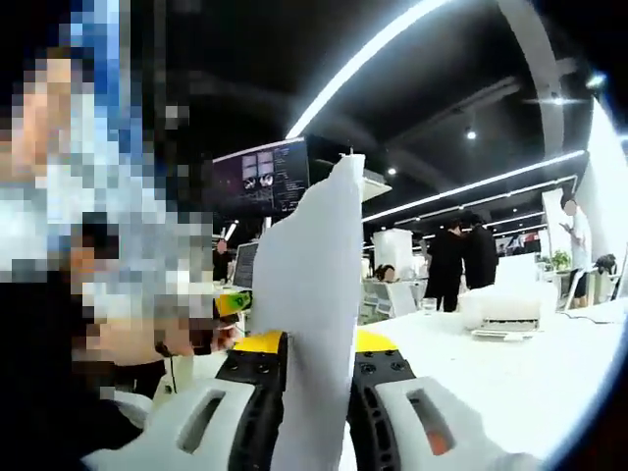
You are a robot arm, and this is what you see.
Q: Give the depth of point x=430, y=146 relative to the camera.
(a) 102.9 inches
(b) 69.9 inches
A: a
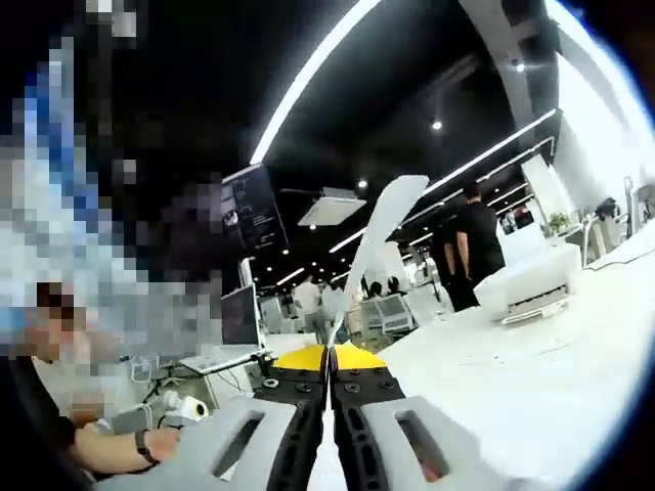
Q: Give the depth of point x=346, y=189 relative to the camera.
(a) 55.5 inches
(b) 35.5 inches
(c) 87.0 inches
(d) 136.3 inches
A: d
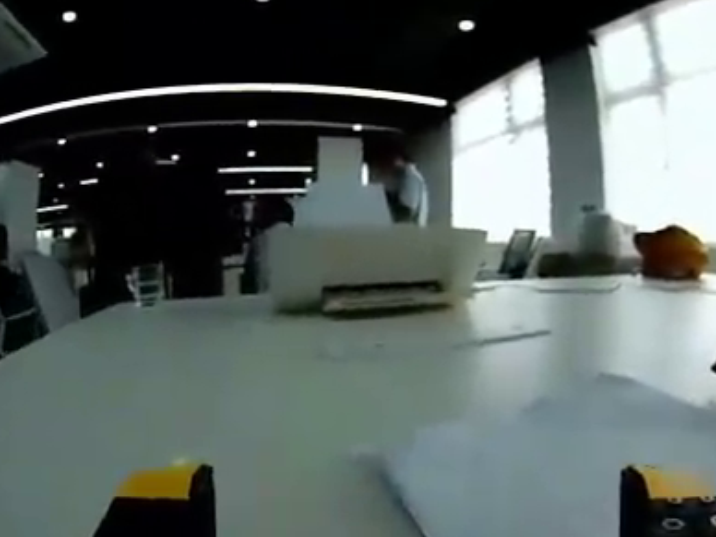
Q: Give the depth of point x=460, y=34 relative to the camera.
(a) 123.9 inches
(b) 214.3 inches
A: a
